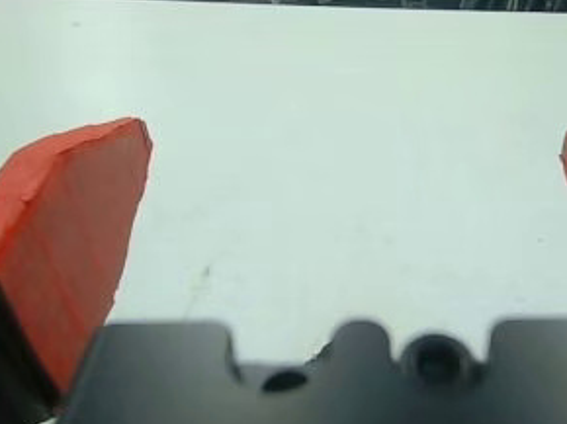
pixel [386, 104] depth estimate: 0.41 m
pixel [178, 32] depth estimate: 0.55 m
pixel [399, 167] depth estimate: 0.33 m
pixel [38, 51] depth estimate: 0.51 m
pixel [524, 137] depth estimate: 0.36 m
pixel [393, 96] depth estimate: 0.42 m
